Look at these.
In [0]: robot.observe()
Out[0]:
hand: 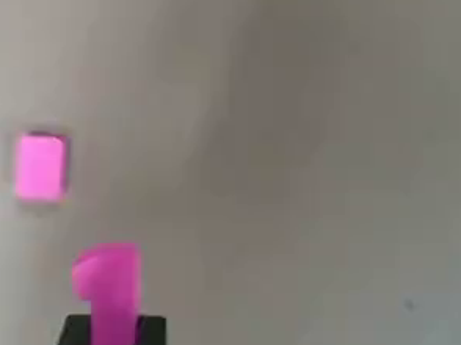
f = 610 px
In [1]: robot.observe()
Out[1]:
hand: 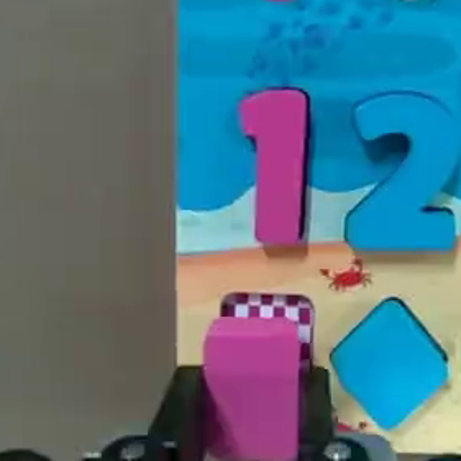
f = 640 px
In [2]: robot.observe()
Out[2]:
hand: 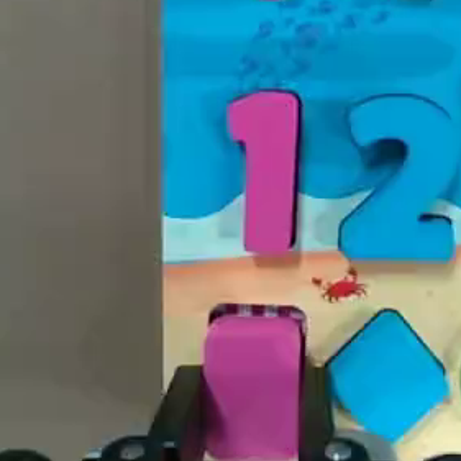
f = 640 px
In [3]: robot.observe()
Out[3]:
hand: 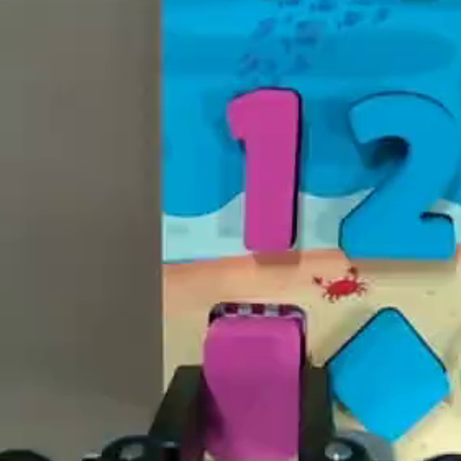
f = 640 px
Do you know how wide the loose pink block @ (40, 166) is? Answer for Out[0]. It's about 0.028 m across.
